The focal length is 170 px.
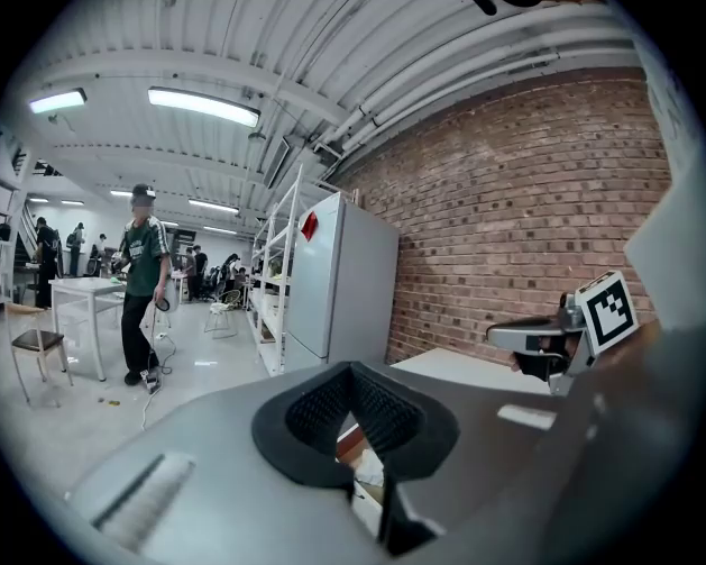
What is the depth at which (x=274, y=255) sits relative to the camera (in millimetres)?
2033

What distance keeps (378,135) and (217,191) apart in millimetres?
3756

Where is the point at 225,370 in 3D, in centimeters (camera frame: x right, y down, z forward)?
(-135.0, 93.1, 142.6)

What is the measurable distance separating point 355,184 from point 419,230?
1081mm

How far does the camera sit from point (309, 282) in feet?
3.058

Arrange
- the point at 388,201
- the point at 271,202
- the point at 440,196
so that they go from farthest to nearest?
the point at 271,202
the point at 388,201
the point at 440,196

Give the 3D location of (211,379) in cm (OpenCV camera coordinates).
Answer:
(-135.8, 93.4, 121.9)

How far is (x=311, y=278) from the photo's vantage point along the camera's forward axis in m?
0.913

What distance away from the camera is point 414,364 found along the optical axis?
67.9cm

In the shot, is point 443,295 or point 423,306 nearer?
point 443,295

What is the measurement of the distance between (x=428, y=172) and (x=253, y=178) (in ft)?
9.706

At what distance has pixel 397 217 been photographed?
1.259m

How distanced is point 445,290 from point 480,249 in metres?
0.305

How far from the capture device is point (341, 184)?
1995mm

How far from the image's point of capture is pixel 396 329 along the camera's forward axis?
1.168m

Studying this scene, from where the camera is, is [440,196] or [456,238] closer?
[456,238]

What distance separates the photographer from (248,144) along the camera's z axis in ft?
6.047

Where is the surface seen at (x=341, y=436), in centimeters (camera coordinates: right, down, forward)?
(-3.7, 52.1, 45.8)

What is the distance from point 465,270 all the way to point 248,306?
12.833 ft

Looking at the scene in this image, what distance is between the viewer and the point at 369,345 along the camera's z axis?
3.301 ft

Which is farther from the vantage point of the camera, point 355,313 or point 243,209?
point 243,209

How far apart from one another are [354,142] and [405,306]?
1.661 m

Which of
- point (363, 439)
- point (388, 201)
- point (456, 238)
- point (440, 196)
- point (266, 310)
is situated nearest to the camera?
point (363, 439)
